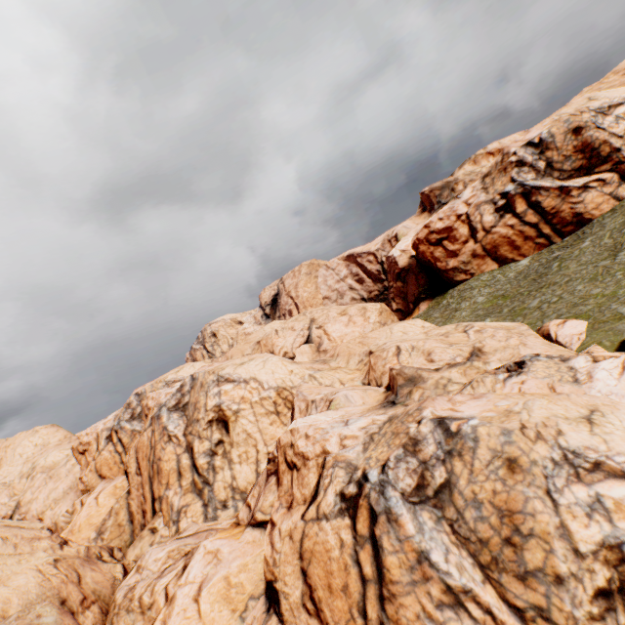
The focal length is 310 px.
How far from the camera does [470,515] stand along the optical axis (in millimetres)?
8672

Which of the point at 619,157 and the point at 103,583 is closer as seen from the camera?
the point at 103,583

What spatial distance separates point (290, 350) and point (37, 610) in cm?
3517

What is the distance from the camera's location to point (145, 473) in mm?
31109

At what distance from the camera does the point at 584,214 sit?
36.3m

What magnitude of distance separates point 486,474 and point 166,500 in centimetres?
2744

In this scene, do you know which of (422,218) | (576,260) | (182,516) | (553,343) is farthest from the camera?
(422,218)

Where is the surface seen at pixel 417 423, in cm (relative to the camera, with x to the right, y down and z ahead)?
(366, 386, 1088)

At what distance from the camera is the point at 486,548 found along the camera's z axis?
8039 mm

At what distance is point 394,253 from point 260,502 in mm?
51751

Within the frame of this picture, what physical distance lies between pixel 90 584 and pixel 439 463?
66.7 ft

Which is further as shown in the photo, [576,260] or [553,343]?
[576,260]

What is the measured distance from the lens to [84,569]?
17375mm

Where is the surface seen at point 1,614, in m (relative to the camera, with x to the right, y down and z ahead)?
(-13.36, 12.98, 13.42)

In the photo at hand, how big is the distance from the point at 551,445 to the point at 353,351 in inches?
1101

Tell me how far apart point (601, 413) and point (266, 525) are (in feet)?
49.4

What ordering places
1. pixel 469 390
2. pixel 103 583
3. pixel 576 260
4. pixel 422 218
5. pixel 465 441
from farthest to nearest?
1. pixel 422 218
2. pixel 576 260
3. pixel 103 583
4. pixel 469 390
5. pixel 465 441

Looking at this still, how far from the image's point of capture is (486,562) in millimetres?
7910

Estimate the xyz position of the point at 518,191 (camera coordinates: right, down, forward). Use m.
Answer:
(26.00, -15.26, 39.53)

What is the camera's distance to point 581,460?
25.8 feet

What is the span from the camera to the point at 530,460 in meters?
8.17

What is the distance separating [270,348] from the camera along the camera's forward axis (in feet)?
155
